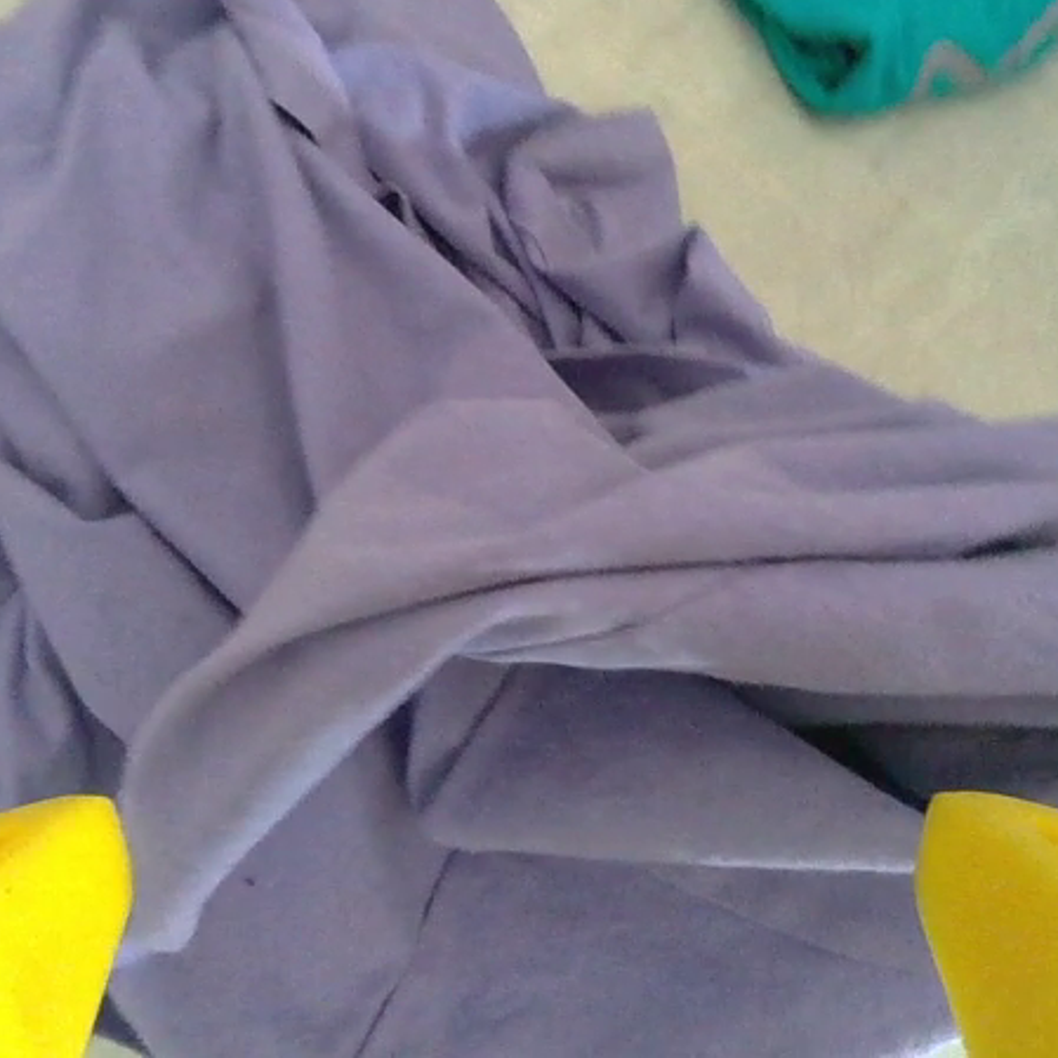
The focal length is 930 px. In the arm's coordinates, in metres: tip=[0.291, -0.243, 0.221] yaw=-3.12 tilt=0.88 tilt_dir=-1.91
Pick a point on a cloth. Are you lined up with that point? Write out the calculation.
Cloth: pixel (519, 639)
Going straight down, the gripper lands at: (245, 837)
Offset right in the image ≈ 0.017 m
Offset up in the image ≈ 0.030 m
Image right, in the arm's axes = (cos(yaw), sin(yaw)) = (cos(-3.12), sin(-3.12)) = (-1.000, -0.022)
Image up, in the arm's axes = (-sin(yaw), cos(yaw)) = (0.022, -1.000)
Move = offset right × image right + offset up × image up = 0.017 × (-1.000, -0.022) + 0.030 × (0.022, -1.000) = (-0.016, -0.030) m
Target = tip + move = (0.291, -0.243) + (-0.016, -0.030) = (0.275, -0.273) m
Length of the move = √((-0.016)² + (-0.030)²) = 0.034 m
Lined up (within 0.02 m)? 0.034 ≥ 0.02, so no
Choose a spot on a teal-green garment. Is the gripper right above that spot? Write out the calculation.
Teal-green garment: pixel (875, 20)
Going straight down, the gripper lands at: (245, 837)
Offset right in the image ≈ 0.238 m
Offset up in the image ≈ 0.346 m
Image right, in the arm's axes = (cos(yaw), sin(yaw)) = (cos(-3.12), sin(-3.12)) = (-1.000, -0.022)
Image up, in the arm's axes = (-sin(yaw), cos(yaw)) = (0.022, -1.000)
Move = offset right × image right + offset up × image up = 0.238 × (-1.000, -0.022) + 0.346 × (0.022, -1.000) = (-0.230, -0.351) m
Target = tip + move = (0.291, -0.243) + (-0.230, -0.351) = (0.061, -0.594) m
Length of the move = √((-0.230)² + (-0.351)²) = 0.420 m
Lined up (within 0.02 m)? 0.420 ≥ 0.02, so no
